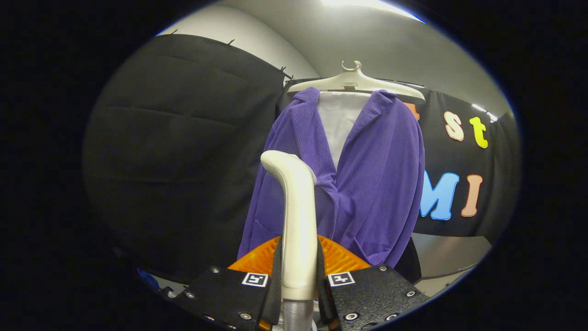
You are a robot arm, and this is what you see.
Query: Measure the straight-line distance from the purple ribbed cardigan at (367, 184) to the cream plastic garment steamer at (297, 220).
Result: 17.1 centimeters
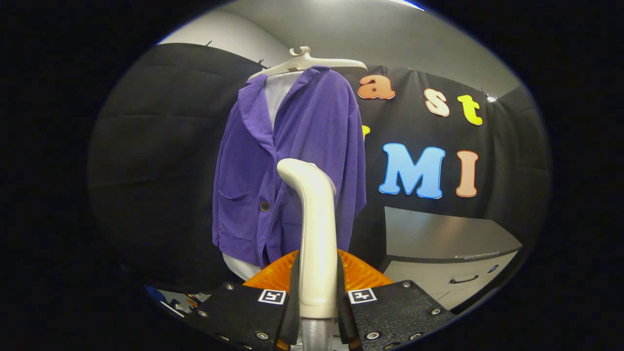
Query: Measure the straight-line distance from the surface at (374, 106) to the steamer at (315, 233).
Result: 92.2 centimeters
